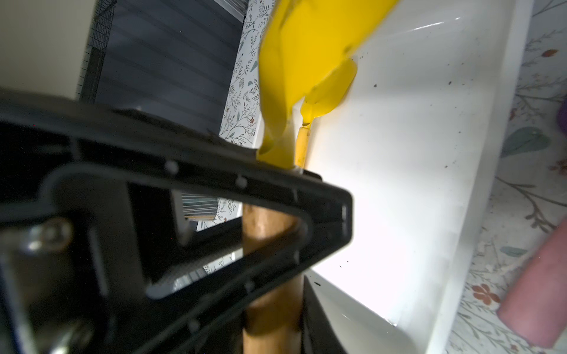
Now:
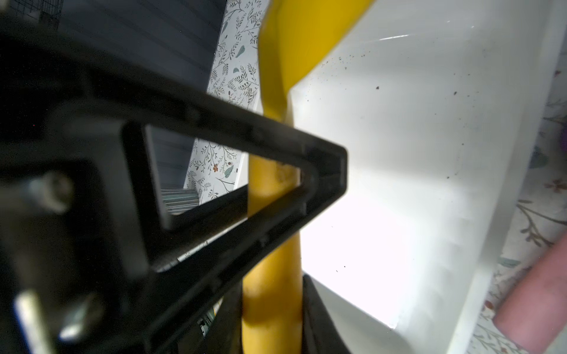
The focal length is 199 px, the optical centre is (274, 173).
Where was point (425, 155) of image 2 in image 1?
[423, 146]
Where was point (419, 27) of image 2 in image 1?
[411, 24]
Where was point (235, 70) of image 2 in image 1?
[249, 83]
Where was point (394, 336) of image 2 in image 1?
[396, 331]
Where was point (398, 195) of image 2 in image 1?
[397, 188]
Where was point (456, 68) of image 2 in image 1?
[450, 59]
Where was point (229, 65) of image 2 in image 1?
[244, 79]
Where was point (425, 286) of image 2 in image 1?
[427, 279]
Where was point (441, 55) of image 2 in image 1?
[435, 48]
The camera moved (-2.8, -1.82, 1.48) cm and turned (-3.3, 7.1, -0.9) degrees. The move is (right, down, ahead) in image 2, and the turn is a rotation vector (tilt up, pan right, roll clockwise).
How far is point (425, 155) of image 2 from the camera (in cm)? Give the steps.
Match in image 1: (423, 146)
Lens distortion: small
Without the rotation = (423, 146) rotated by (3.3, -7.1, 0.9) degrees = (389, 139)
Parallax in x = 389 − 425 = -36 px
Pixels from centre = 389 − 274 = 115 px
Depth = (focal length × move right − pixels from centre × move ahead) ÷ parallax = (199 × (-2.8) − 115 × 1.48) ÷ (-36) = (-557.2 − 170.2) ÷ (-36) = -727.4 ÷ (-36) = 20.2 cm
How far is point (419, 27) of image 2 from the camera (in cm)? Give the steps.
Match in image 1: (411, 24)
Lens distortion: small, but non-square pixels can throw off triangulation
Estimated depth ≈ 20.5 cm
